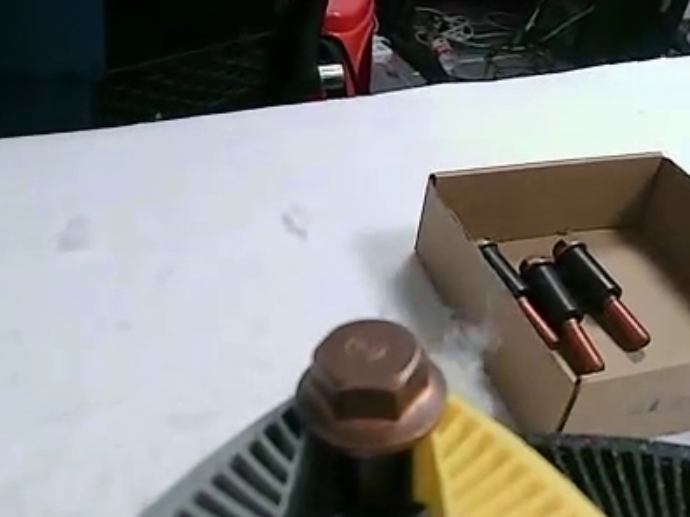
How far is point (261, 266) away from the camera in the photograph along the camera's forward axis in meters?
0.364

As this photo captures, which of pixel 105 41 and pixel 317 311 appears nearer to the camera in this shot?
pixel 317 311

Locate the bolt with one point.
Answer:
(367, 381)

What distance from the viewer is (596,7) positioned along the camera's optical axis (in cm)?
208.4

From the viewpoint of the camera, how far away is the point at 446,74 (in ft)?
6.113

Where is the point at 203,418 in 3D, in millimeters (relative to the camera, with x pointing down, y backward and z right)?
(60, -302, -53)

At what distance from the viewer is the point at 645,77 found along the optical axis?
58.4 cm

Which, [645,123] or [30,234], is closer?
[30,234]

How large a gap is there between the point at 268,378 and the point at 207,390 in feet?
0.080

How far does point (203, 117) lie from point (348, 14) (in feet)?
2.451

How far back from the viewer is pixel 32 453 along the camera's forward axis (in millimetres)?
282

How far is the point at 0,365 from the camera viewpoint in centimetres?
30.4

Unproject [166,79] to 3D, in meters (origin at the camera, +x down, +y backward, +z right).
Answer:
(-0.134, -0.606, -0.133)

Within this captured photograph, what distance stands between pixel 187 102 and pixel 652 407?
1.466ft

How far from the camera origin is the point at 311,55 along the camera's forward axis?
679 mm

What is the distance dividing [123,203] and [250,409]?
0.419ft

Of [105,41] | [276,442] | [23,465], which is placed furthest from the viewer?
[105,41]

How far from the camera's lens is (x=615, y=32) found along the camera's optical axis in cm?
213.1
